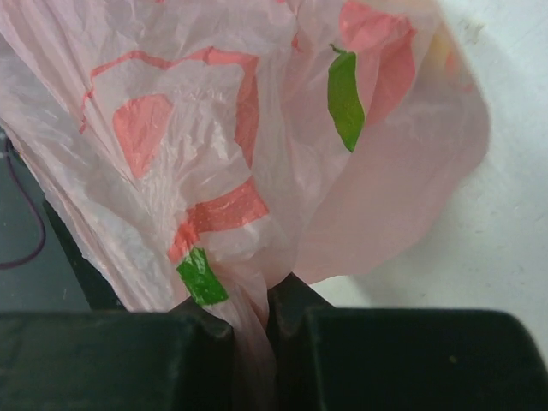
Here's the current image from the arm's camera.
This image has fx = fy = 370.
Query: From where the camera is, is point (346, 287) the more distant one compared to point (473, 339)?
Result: yes
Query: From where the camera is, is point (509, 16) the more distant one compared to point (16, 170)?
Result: no
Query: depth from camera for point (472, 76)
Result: ~11.0 inches
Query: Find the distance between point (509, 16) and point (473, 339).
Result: ~12.4 inches
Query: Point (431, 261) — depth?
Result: ~11.5 inches
